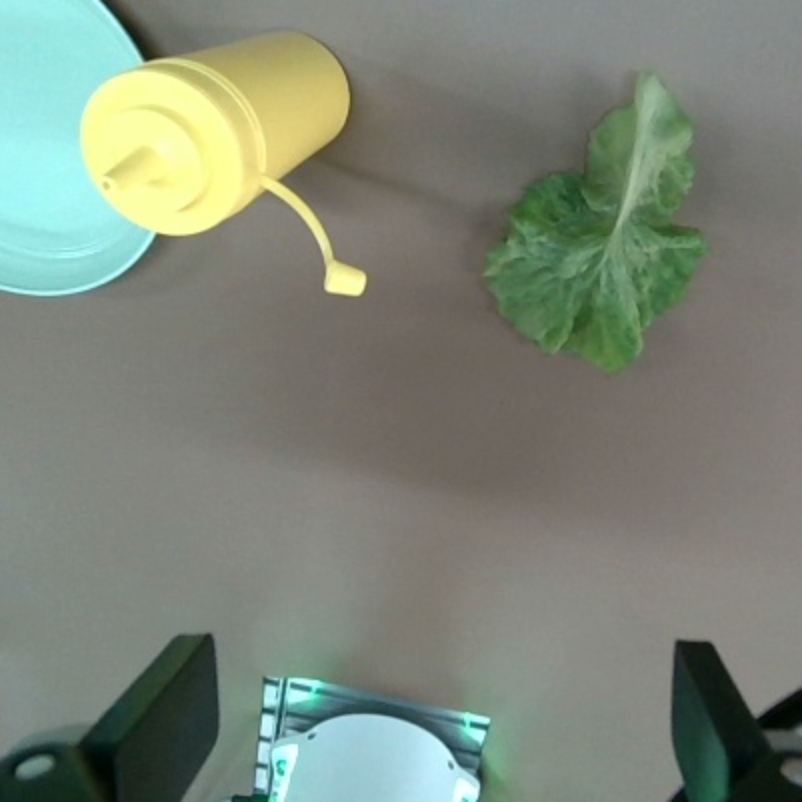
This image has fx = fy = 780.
**Question:** Width of the lettuce leaf please.
[a] 0.300 meters
[b] 0.139 meters
**Answer:** b

**Question:** From this vantage point, how far off is the lettuce leaf?
[a] 0.228 meters
[b] 0.873 meters
[c] 0.446 meters
**Answer:** c

**Question:** What's the depth to the yellow squeeze bottle?
[a] 0.279 meters
[b] 0.162 meters
[c] 0.094 meters
[d] 0.479 meters
**Answer:** a

